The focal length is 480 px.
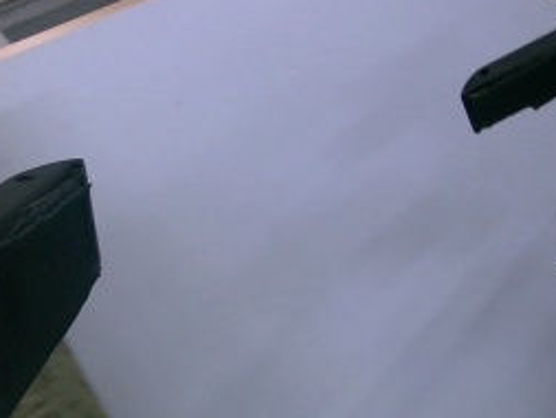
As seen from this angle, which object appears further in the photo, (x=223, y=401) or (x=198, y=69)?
(x=198, y=69)

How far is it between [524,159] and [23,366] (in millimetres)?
327

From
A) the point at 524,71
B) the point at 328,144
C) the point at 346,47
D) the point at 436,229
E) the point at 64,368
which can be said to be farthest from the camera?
the point at 346,47

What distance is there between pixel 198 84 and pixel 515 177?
0.768 feet

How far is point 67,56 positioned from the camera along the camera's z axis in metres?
0.373

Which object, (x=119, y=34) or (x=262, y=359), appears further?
(x=119, y=34)

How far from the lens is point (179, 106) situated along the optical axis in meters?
0.344

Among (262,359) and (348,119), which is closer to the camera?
(262,359)

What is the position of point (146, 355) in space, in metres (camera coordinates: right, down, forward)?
(-0.065, 0.072, 0.242)

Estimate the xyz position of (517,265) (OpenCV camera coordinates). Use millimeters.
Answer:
(139, 33, 272)

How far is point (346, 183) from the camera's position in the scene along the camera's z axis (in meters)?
0.306

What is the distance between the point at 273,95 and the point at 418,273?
0.169 m

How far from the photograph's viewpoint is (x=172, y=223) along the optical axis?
0.942 feet

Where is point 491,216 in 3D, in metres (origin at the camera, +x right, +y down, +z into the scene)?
(0.133, 0.005, 0.291)

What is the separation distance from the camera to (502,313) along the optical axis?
255mm

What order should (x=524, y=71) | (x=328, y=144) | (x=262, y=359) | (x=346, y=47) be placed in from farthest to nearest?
(x=346, y=47) → (x=328, y=144) → (x=262, y=359) → (x=524, y=71)

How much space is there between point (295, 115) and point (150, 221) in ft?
0.418

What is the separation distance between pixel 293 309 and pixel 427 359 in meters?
0.073

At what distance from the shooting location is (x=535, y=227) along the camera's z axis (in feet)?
0.940

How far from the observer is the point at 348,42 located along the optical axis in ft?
1.277

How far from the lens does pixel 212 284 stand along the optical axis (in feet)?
0.868

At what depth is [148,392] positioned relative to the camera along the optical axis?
23.2 centimetres

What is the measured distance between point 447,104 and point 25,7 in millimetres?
1576
